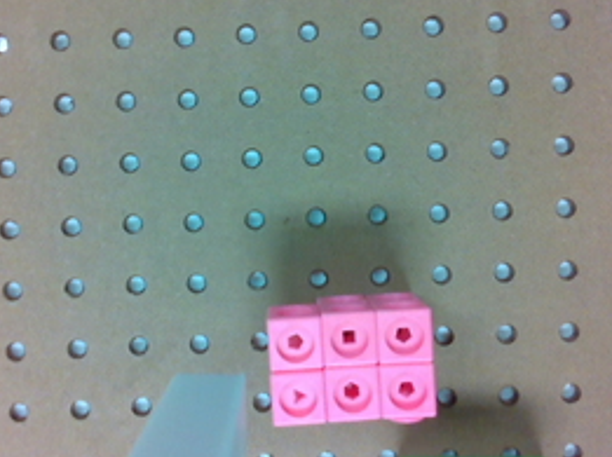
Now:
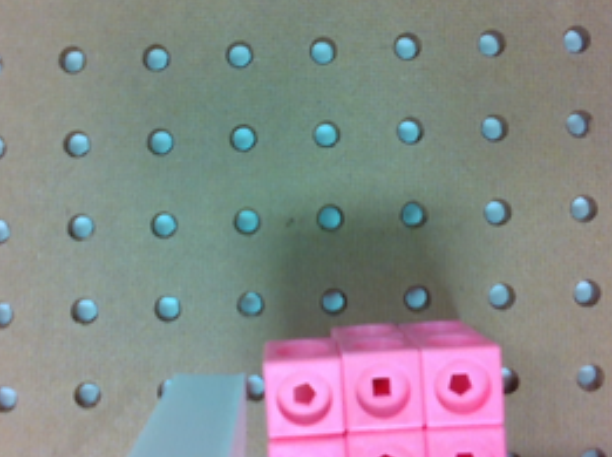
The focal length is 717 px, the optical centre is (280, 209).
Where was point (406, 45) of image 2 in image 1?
[373, 90]
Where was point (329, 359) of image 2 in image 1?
[312, 318]
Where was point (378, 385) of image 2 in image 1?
[347, 335]
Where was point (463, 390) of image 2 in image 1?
[405, 338]
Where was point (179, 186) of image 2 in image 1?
[205, 193]
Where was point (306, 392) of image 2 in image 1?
[296, 340]
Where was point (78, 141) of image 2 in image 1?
[130, 161]
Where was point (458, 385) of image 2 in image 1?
[402, 335]
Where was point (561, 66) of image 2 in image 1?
[486, 105]
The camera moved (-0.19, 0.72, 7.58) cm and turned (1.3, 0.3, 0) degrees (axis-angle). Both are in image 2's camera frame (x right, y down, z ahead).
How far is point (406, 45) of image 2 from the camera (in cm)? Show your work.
Same point in image 1: (373, 90)
Lens distortion: small
With the camera's turn undone = (373, 90) rotated by (-1.3, -0.3, 0) degrees = (369, 107)
Shift in y = 107 − 45 = 62 px
Pixels from centre = 107 − 209 = -102 px
Depth = (focal length × move down − pixels from centre × move ahead) / shift = (717 × 0.72 − (-102) × 7.58) / 62 = (516.24 − (-773.16)) / 62 = 1289.4 / 62 = 20.8 cm
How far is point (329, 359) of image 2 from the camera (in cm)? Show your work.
Same point in image 1: (312, 318)
Lens distortion: small
With the camera's turn undone = (312, 318) rotated by (-1.3, -0.3, 0) degrees = (308, 335)
Shift in y = 335 − 359 = -24 px
Pixels from centre = 335 − 209 = 126 px
Depth = (focal length × move down − pixels from centre × move ahead) / shift = (717 × 0.72 − 126 × 7.58) / (-24) = (516.24 − 955.08) / (-24) = -438.84 / (-24) = 18.3 cm
